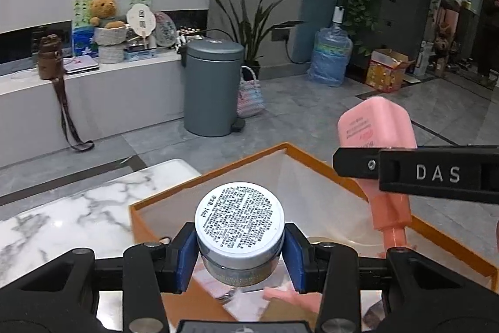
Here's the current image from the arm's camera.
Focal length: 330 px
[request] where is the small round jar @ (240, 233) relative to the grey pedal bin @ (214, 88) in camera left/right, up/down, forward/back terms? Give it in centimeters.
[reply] right: 12 cm, down: 30 cm, back: 122 cm
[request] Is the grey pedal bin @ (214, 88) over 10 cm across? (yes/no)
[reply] yes
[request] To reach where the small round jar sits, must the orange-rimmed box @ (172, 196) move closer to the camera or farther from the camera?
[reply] closer
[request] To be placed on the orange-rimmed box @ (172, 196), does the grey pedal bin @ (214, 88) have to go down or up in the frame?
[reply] down
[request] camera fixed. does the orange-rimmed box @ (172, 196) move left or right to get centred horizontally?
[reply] right
